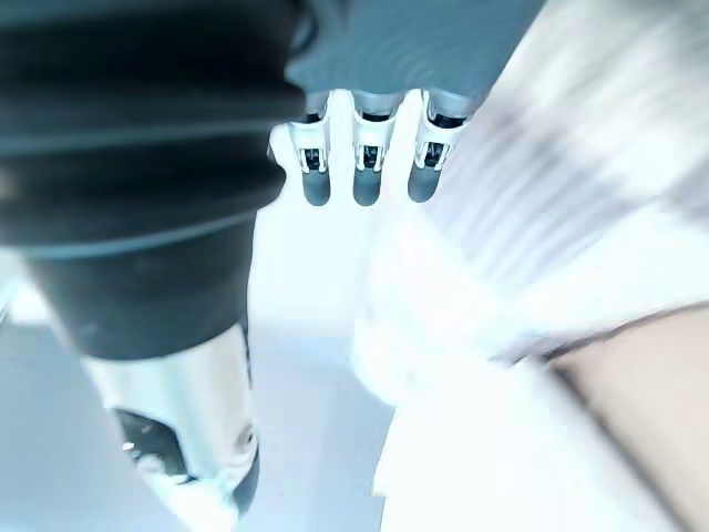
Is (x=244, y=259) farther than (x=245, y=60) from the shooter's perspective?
Yes

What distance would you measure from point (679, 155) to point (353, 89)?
20.8 centimetres

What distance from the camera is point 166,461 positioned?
0.253 feet

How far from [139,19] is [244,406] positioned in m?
0.077

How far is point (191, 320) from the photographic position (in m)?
0.065

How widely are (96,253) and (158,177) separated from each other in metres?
0.015

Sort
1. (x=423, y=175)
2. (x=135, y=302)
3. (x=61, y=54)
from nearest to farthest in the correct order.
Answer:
(x=61, y=54)
(x=135, y=302)
(x=423, y=175)

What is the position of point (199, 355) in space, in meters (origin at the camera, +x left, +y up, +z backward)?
(0.030, -0.016, -0.069)

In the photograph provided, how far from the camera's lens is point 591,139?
0.638ft

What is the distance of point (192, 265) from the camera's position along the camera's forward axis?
0.199 feet

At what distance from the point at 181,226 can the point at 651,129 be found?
0.245 meters

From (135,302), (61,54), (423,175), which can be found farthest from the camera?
(423,175)

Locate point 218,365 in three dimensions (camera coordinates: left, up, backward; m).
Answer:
(0.028, -0.019, -0.073)

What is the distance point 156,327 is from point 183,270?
1.3 cm

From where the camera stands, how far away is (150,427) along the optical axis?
0.073 metres

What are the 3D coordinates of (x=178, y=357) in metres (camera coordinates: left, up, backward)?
(0.033, -0.016, -0.067)

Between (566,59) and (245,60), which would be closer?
(245,60)

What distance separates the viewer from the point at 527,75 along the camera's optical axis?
0.208 m

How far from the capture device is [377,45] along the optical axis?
0.200ft

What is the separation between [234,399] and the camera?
8.0 centimetres

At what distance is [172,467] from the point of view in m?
0.078

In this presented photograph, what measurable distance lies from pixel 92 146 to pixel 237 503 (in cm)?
9.1

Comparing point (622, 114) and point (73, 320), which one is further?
point (622, 114)
